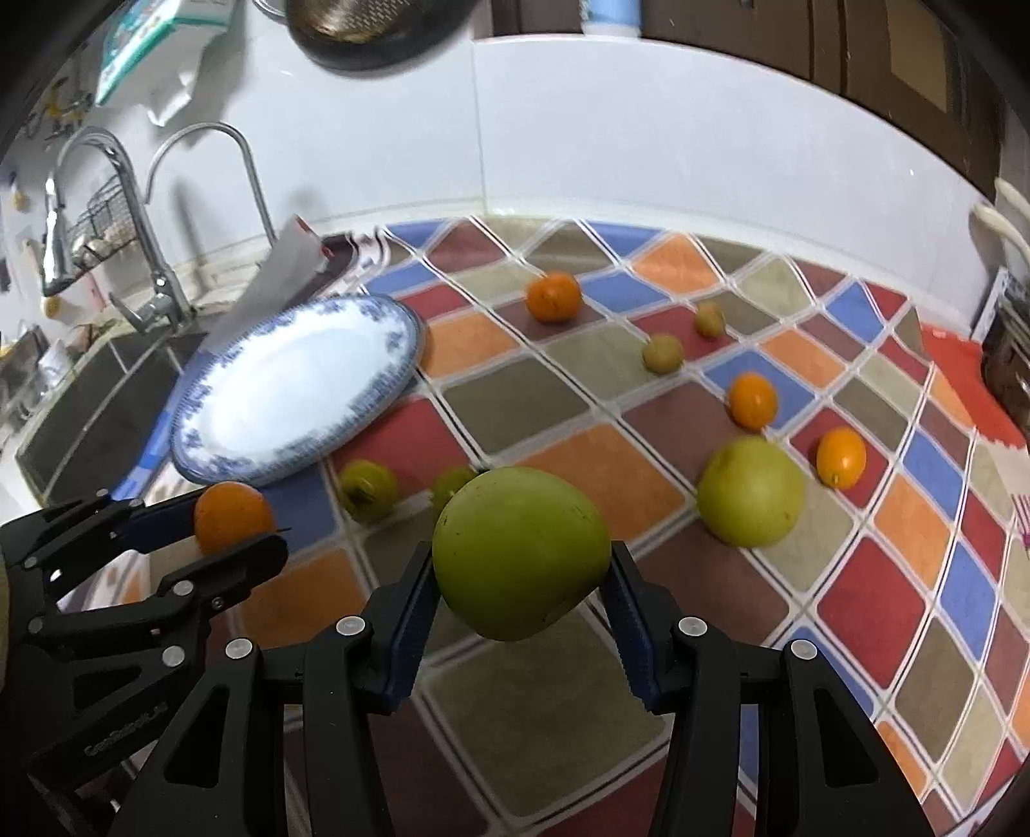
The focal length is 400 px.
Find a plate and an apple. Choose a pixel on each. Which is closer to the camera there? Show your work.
Plate: at (313, 373), depth ≈ 26.5 cm
Apple: at (520, 541), depth ≈ 8.7 cm
Compare the depths: 8.7 < 26.5
Closer to the camera: apple
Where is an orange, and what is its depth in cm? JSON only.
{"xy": [230, 512], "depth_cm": 12.2}
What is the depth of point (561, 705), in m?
0.125
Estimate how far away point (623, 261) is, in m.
0.356
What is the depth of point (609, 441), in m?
0.211
